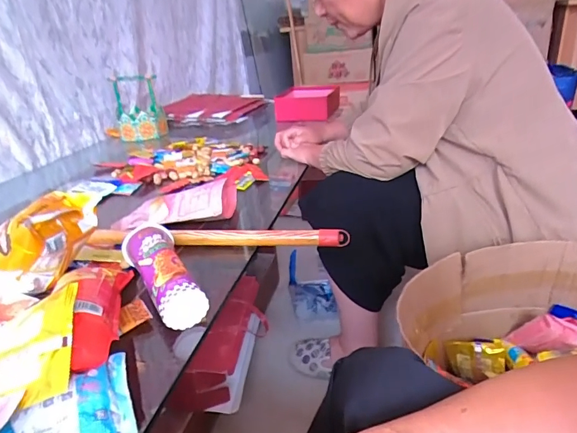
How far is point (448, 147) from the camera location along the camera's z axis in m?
0.772

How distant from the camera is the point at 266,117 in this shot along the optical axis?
5.942 feet

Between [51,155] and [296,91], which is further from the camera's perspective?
[296,91]

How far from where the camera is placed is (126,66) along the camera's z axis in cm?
155.8

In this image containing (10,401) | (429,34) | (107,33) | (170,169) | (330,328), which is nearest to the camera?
(10,401)

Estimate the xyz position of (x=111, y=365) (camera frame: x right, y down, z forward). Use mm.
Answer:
(-182, 153, 419)

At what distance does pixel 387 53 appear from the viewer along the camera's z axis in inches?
29.18

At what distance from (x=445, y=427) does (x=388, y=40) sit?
639mm

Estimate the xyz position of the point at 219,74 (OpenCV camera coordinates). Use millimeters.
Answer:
(-404, -829, 2379)

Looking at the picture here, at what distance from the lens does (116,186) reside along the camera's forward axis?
947mm

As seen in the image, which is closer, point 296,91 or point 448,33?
point 448,33

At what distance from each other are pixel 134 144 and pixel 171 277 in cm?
104.2

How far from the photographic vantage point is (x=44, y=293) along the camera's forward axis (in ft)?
1.662

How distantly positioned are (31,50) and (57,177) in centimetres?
36.3

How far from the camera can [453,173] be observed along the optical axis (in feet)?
2.567

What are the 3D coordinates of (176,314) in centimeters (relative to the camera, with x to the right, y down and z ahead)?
(-13.2, 11.5, 47.9)

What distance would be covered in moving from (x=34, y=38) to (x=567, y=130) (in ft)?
4.468

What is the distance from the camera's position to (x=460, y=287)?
2.444ft

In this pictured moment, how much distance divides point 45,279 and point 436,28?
68.4 centimetres

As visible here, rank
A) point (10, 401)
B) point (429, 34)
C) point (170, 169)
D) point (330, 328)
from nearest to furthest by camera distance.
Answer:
1. point (10, 401)
2. point (429, 34)
3. point (170, 169)
4. point (330, 328)

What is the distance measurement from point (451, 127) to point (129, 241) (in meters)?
0.588

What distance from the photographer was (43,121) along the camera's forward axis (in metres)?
1.193

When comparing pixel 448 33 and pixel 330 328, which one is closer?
pixel 448 33
